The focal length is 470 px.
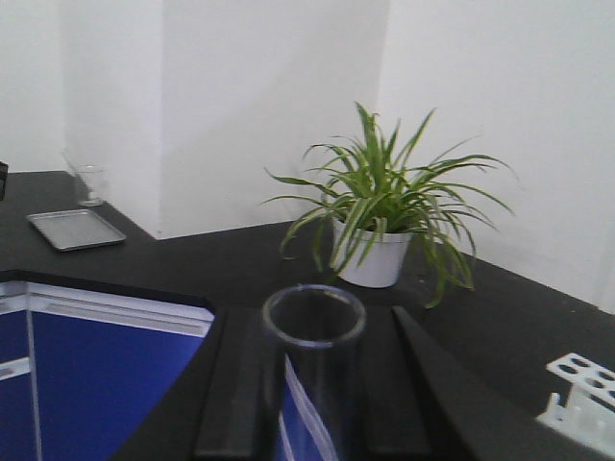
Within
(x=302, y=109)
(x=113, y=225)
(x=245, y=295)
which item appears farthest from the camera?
(x=302, y=109)

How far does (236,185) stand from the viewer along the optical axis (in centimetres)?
118.9

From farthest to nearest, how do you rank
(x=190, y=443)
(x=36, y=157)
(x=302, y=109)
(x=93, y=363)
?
(x=36, y=157)
(x=302, y=109)
(x=93, y=363)
(x=190, y=443)

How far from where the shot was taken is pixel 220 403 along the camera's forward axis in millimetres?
80

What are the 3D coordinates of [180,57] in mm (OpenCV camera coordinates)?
(-266, -333, 1001)

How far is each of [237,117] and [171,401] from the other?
1096 millimetres

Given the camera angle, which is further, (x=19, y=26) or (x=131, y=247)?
(x=19, y=26)

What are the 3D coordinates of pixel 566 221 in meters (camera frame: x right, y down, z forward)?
(0.583, 0.013, 1.076)

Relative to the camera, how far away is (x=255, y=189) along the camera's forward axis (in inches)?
48.48

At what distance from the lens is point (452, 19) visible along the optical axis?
123.3cm

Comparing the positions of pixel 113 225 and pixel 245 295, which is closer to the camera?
pixel 245 295

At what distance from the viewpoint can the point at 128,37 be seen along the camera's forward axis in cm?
107.5

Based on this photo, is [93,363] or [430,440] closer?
[430,440]

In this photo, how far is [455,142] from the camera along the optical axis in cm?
126.3

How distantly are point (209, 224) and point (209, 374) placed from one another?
3.615 feet

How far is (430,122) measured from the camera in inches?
51.79

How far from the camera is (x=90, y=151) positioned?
4.501 ft

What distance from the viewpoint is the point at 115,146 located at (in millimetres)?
1218

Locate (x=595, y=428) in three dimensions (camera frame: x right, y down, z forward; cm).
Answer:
(34.9, 25.8, 57.8)

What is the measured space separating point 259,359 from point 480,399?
0.04m

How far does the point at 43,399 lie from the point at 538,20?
1.36m

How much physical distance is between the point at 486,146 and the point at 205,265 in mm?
750

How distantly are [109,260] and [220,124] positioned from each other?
15.40 inches
